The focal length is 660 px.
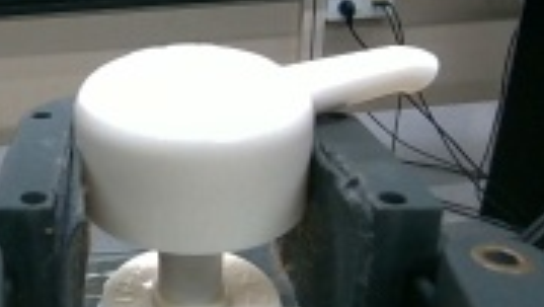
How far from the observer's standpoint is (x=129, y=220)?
83 mm

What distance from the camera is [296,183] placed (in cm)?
9.0

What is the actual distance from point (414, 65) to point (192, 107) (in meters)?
0.044

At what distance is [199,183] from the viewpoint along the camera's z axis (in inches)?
3.16

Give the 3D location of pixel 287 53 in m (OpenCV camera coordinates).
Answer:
(0.032, -0.252, 1.684)

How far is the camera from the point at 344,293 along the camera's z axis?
85mm

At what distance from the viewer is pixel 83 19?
1.453m

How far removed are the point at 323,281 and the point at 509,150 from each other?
1553 millimetres

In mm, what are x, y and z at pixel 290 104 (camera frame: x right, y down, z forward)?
(2, -6, 87)

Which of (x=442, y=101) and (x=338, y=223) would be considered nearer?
(x=338, y=223)

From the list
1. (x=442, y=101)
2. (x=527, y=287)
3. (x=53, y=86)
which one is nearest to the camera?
(x=527, y=287)

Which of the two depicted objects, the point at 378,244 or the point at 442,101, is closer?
the point at 378,244

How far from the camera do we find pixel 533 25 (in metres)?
1.426

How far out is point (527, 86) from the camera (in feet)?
4.878

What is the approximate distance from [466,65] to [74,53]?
104.7 cm

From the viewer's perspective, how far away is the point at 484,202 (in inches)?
64.95

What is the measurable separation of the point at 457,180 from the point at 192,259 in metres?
2.187

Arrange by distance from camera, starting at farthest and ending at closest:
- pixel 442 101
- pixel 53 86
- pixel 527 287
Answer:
pixel 442 101
pixel 53 86
pixel 527 287

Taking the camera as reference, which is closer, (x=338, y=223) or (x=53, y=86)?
(x=338, y=223)

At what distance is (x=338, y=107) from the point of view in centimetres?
10.4

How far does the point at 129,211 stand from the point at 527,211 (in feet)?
5.389

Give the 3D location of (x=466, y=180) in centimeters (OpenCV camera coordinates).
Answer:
(57.7, 7.8, 220.4)

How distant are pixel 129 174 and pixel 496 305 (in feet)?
0.136
